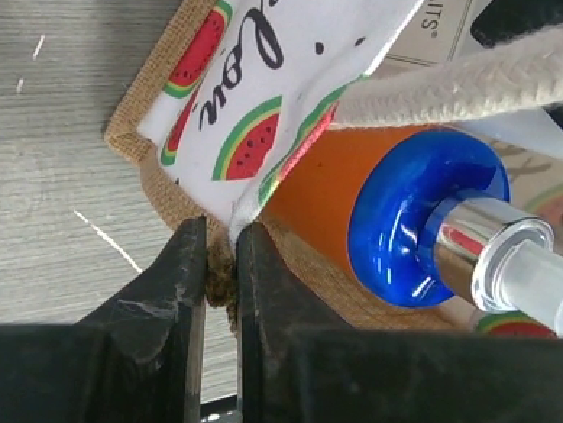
Give me the range from the camera to the blue cap at x=420, y=213. I need it in millimeters. Leave out the unit.
Answer:
159
distance camera point x=495, y=296
I need it in millimeters. Leave out the unit.
Answer:
145
What's the z-distance of point x=349, y=199 from the camera, in millimeters? Leave out the unit.
Answer:
160
Which of the two, point x=45, y=335 or point x=122, y=255, is further from the camera?
Answer:
point x=122, y=255
